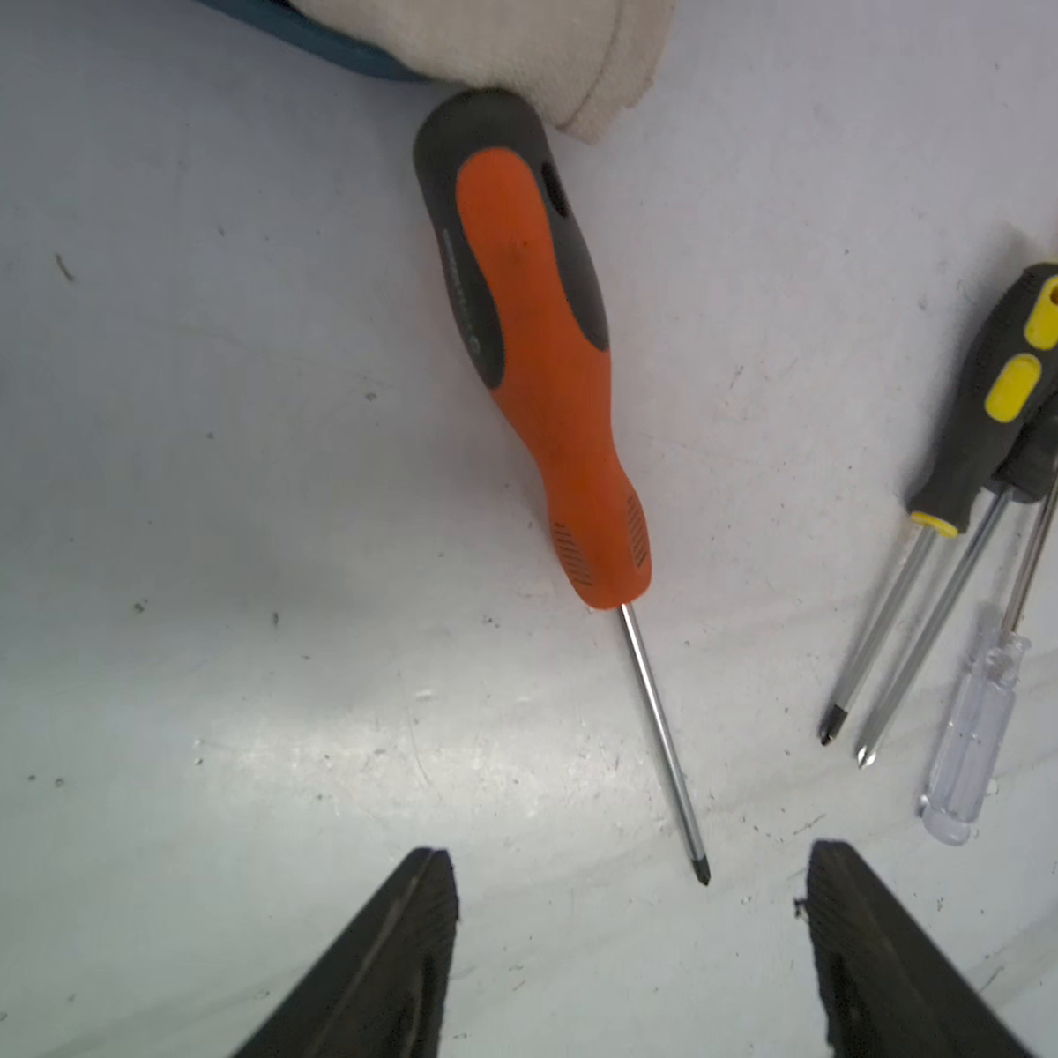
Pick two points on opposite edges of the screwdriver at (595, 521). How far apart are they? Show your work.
True size: about 20.0 cm
Edge pixels: (461, 94), (709, 880)
Size in the image = sqrt((709 - 461)^2 + (880 - 94)^2) = 824 px
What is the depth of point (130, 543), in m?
0.12
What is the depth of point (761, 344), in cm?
16.4
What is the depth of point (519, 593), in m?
0.15
